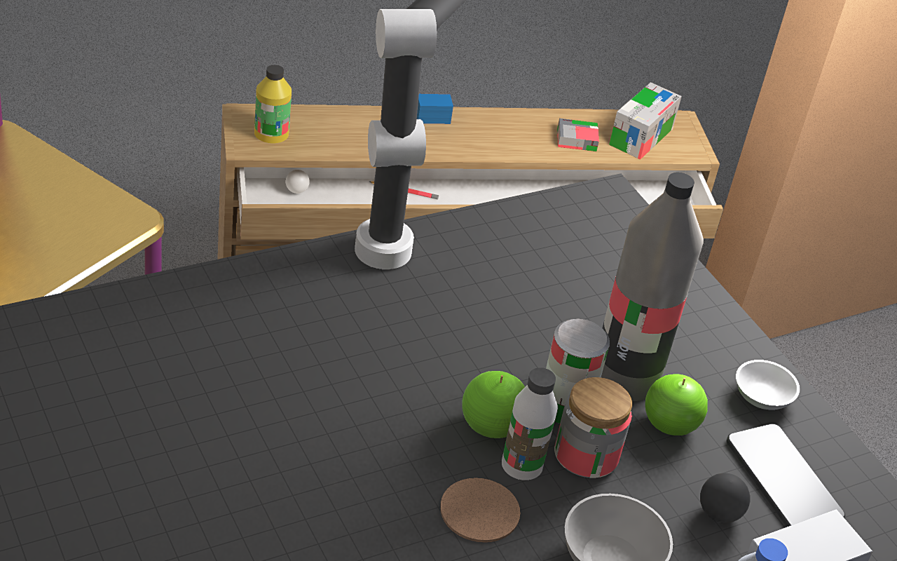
From the camera, how far is the jar located at (593,427)? Use centimeters. Return JSON. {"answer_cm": 168}
Estimate the camera's range to the can located at (575,357). Use centimeters. Return JSON. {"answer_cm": 172}
I need to know if the phone located at (782,474) is closer than 420 cm to the camera. Return JSON. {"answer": true}
I'm wondering how far the spot at pixel (738,136) is from the jar located at (593,427). Use centimeters. Return JSON. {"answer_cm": 214}
Guess how far the bottle located at (530,426) is from the lens. Use centimeters. Return JSON. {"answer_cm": 166}
Find the distance between the can located at (575,357) and the phone located at (782,474). Use centimeters. Return JSON. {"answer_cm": 29}
Looking at this photo, would you say the spot at pixel (513,454) is nearer to the camera than the spot at pixel (738,136)? Return JSON. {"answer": true}
From the spot at pixel (745,505), how far is the bottle located at (530,426)? Use centimeters. Return JSON. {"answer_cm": 26}
